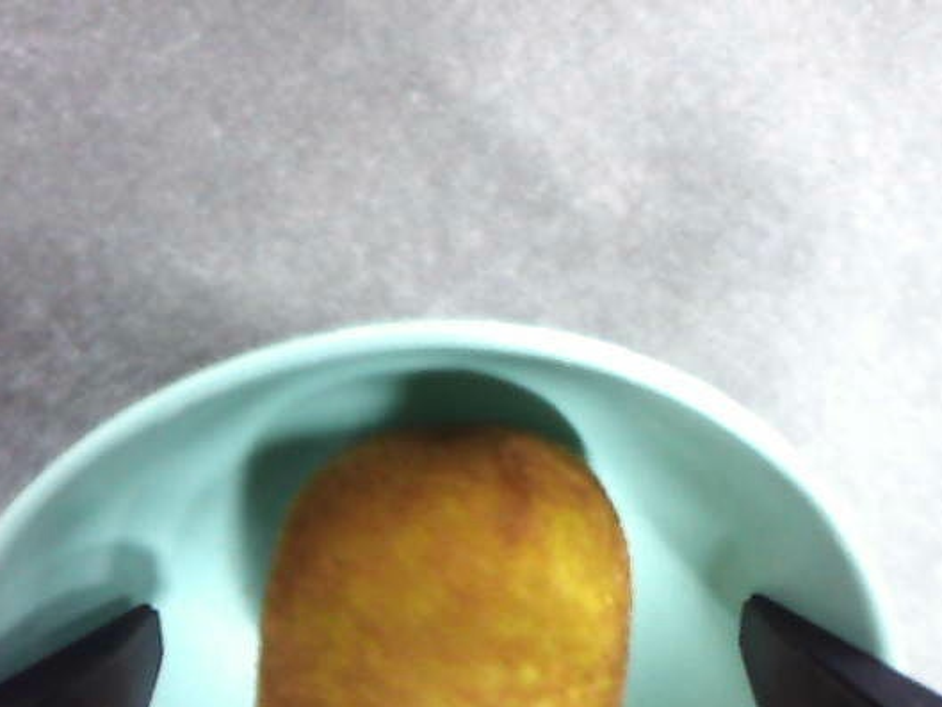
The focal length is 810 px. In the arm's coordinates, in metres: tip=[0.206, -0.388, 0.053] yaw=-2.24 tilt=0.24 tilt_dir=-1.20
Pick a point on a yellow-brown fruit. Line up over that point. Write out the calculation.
Yellow-brown fruit: pixel (442, 633)
Spot straight below the gripper: (461, 622)
Error right in the picture ~ -0.004 m
Error up in the picture ~ 0.003 m
Picture right, in the arm's axes = (cos(yaw), sin(yaw)) = (cos(-2.24), sin(-2.24)) = (-0.620, -0.784)
Picture up, in the arm's axes = (-sin(yaw), cos(yaw)) = (0.784, -0.620)
Move = error right * picture right + error up * picture up = -0.004 * (-0.620, -0.784) + 0.003 * (0.784, -0.620) = (0.005, 0.001) m
Target = tip + move = (0.206, -0.388) + (0.005, 0.001) = (0.211, -0.387) m
Distance to move = sqrt(0.005**2 + 0.001**2) = 0.005 m
Lined up before moving (within 0.02 m)? 0.005 < 0.02, so yes
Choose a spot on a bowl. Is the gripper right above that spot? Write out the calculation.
Bowl: pixel (709, 446)
Spot straight below the gripper: (461, 622)
Error right in the picture ~ 0.038 m
Error up in the picture ~ 0.026 m
Picture right, in the arm's axes = (cos(yaw), sin(yaw)) = (cos(-2.24), sin(-2.24)) = (-0.620, -0.784)
Picture up, in the arm's axes = (-sin(yaw), cos(yaw)) = (0.784, -0.620)
Move = error right * picture right + error up * picture up = 0.038 * (-0.620, -0.784) + 0.026 * (0.784, -0.620) = (-0.003, -0.046) m
Target = tip + move = (0.206, -0.388) + (-0.003, -0.046) = (0.203, -0.434) m
Distance to move = sqrt((-0.003)**2 + (-0.046)**2) = 0.046 m
Lined up (within 0.02 m)? 0.046 >= 0.02, so no
